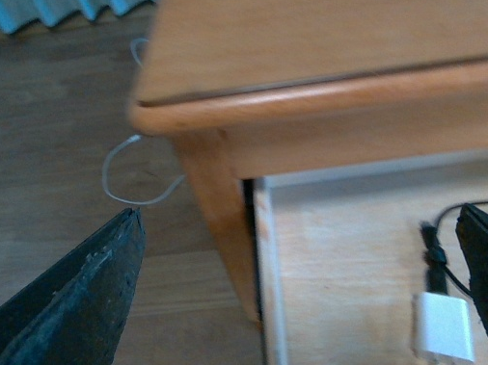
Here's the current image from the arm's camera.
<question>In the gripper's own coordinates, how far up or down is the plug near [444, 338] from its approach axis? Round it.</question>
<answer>You'd move 21 cm down.</answer>
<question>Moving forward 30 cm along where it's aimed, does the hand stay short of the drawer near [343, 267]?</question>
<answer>no</answer>
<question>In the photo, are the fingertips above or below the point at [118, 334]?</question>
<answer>The fingertips appear above the point at [118, 334] in the photo.</answer>
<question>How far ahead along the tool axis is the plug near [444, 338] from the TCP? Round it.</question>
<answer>10 cm.</answer>
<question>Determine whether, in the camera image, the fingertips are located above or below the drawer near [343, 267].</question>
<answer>In the camera image, the fingertips are above the drawer near [343, 267].</answer>
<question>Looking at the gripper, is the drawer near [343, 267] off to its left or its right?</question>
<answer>For the drawer near [343, 267], it's right.</answer>
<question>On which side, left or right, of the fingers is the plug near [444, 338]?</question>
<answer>Right.</answer>
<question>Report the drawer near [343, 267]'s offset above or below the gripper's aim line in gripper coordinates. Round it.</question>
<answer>Move the gripper 22 cm down.</answer>
